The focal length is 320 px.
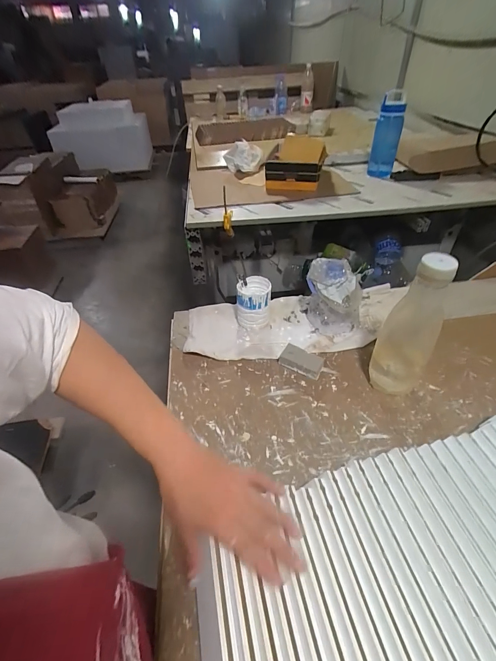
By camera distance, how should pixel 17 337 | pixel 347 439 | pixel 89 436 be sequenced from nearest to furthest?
1. pixel 17 337
2. pixel 347 439
3. pixel 89 436

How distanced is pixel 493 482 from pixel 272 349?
0.352m

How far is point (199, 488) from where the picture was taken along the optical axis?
322 millimetres

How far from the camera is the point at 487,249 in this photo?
124.8cm

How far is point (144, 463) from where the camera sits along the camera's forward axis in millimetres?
1371

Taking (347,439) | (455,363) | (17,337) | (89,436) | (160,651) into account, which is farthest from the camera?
(89,436)

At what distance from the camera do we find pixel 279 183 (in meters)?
1.270

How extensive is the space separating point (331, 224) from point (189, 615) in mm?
1417

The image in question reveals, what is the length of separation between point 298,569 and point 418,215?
4.064ft

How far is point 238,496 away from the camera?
0.320 metres

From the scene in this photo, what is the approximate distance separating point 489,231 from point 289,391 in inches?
57.99

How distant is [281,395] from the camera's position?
0.513 m

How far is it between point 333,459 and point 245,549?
0.592 feet

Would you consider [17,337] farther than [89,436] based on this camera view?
No

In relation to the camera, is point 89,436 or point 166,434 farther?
point 89,436

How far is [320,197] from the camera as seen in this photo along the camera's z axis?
4.066 feet

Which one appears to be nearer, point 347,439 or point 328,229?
point 347,439

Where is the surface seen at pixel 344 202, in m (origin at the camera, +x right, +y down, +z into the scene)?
(0.367, -0.490, 1.213)

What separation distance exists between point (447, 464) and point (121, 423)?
0.387m

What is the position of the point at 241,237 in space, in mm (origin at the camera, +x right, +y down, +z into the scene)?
(-34, -459, 1566)

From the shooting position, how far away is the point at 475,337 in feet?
1.982

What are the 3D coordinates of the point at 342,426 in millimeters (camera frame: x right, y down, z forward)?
(139, 141, 469)

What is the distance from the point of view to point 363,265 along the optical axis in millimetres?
1376
